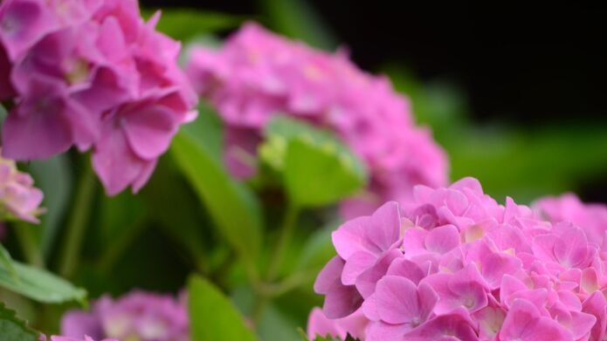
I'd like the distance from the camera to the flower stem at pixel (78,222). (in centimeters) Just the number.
84.3
